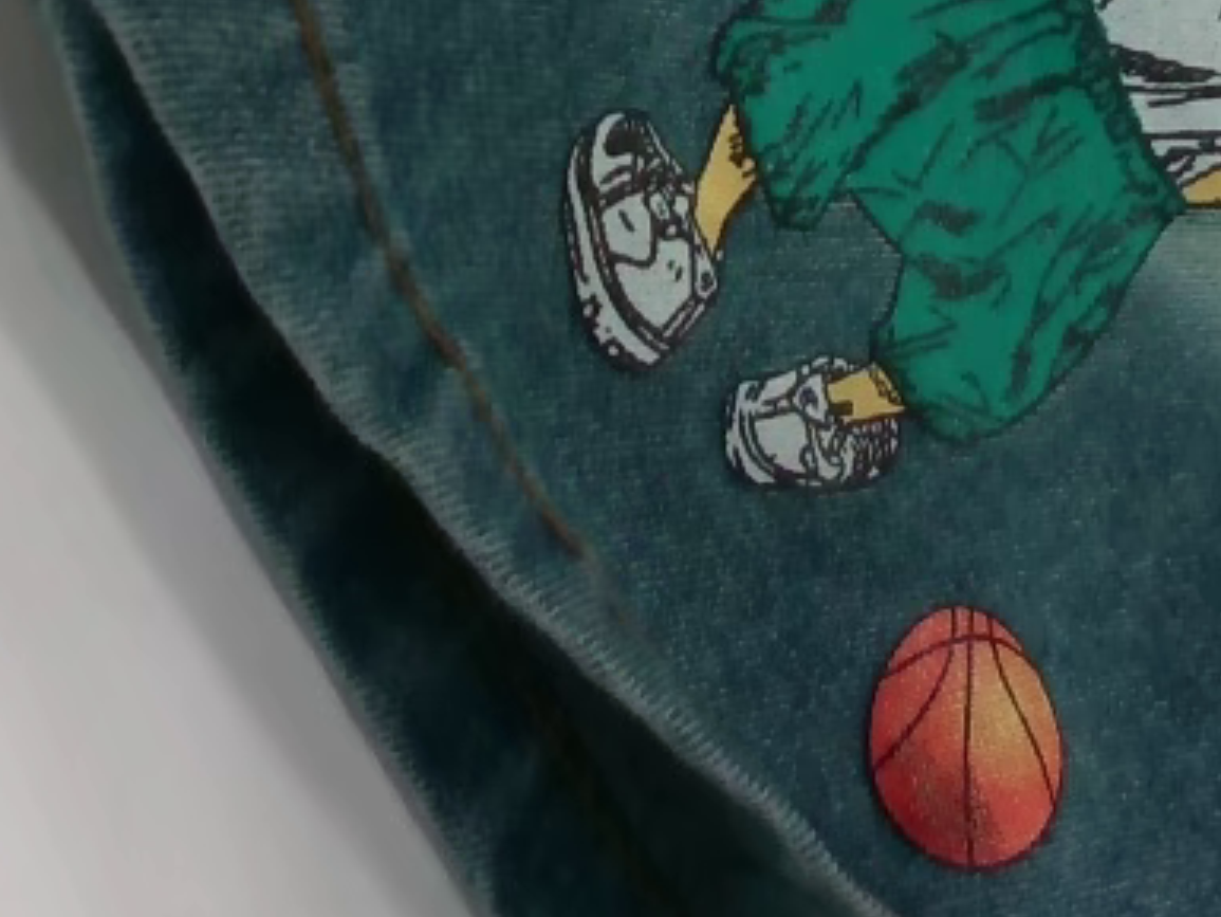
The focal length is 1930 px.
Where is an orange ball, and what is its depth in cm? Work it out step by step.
Position in the image: (965, 737)
Edge pixels: (967, 607), (967, 870)
Size in pixels = 870 - 607 = 263 px
Real size ≈ 2.7 cm
Distance = focal length · real size / size in pixels = 1930 · 2.7 / 263 = 19.8 cm
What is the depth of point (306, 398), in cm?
17.4
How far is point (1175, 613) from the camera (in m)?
0.23
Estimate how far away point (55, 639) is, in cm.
16.0
